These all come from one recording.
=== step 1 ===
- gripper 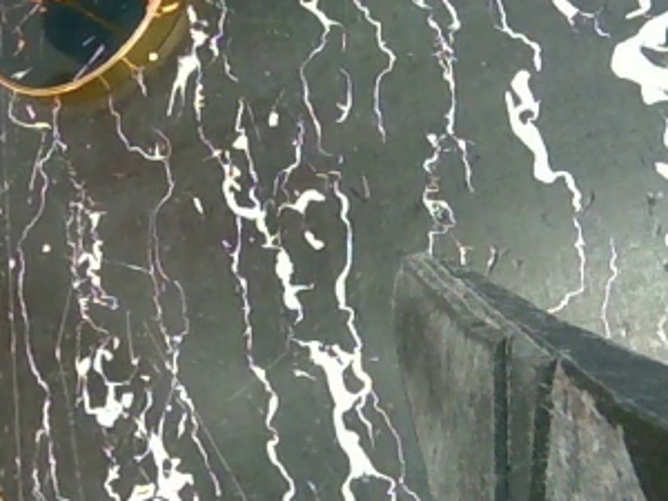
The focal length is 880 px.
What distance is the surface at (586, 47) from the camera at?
39.3 cm
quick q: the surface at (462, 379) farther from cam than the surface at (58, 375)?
no
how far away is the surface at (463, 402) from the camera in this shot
12.2 cm
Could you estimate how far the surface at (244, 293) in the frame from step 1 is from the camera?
43.6 cm
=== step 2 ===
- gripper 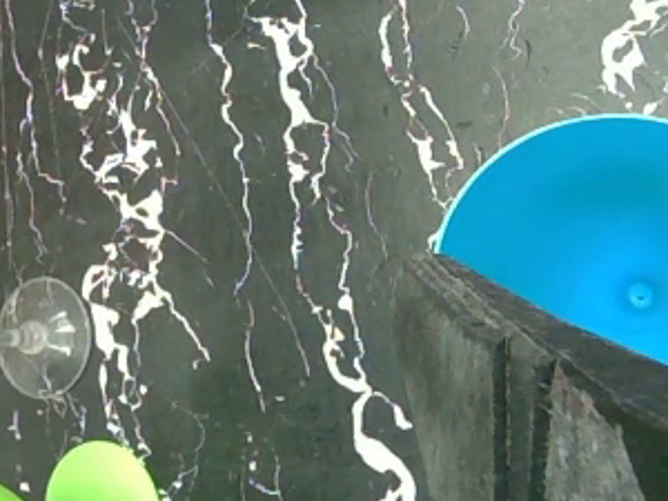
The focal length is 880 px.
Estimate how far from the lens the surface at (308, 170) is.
43.7 cm
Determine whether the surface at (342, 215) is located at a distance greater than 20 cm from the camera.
yes
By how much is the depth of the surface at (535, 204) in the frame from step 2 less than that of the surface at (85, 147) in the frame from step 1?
21.5 cm
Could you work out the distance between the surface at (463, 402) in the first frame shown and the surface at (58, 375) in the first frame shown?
38.9 cm
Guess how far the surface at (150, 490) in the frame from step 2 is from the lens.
45.6 cm
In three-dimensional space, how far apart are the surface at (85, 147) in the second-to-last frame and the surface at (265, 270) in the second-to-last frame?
14.0 cm
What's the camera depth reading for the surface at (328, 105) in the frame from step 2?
43.6 cm
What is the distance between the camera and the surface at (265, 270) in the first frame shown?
43.3 cm
